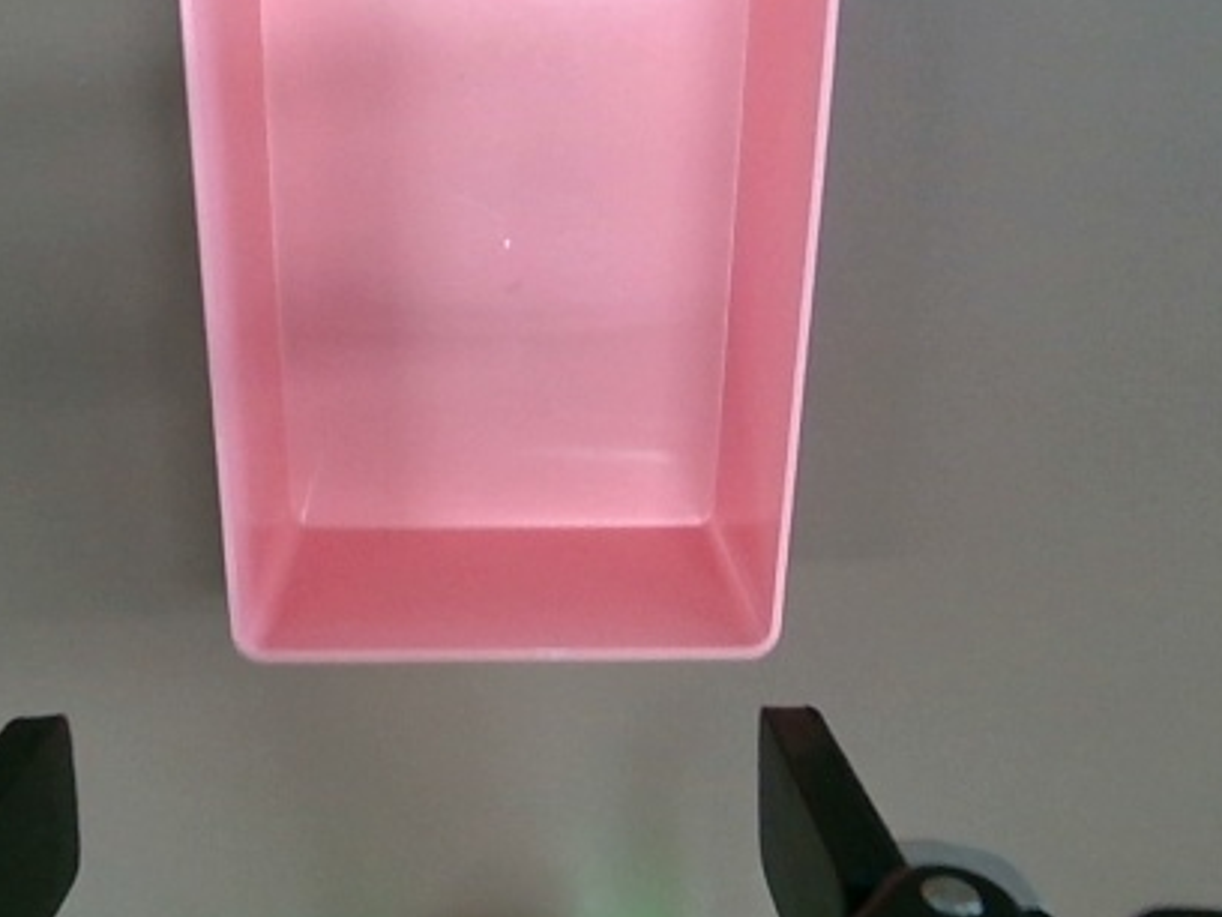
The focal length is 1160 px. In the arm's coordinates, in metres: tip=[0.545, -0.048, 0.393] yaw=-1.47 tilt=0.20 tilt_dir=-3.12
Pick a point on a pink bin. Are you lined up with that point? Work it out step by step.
Pink bin: pixel (510, 130)
Going straight down, the gripper lands at: (476, 170)
Offset right in the image: about 0.017 m
Offset up in the image: about 0.018 m
Image right, in the arm's axes = (cos(yaw), sin(yaw)) = (cos(-1.47), sin(-1.47)) = (0.101, -0.995)
Image up, in the arm's axes = (-sin(yaw), cos(yaw)) = (0.995, 0.101)
Move = offset right * image right + offset up * image up = 0.017 * (0.101, -0.995) + 0.018 * (0.995, 0.101) = (0.020, -0.015) m
Target = tip + move = (0.545, -0.048) + (0.020, -0.015) = (0.565, -0.063) m
Length of the move = sqrt(0.020^2 + (-0.015)^2) = 0.025 m
Lined up (within 0.02 m)? 0.025 >= 0.02, so no
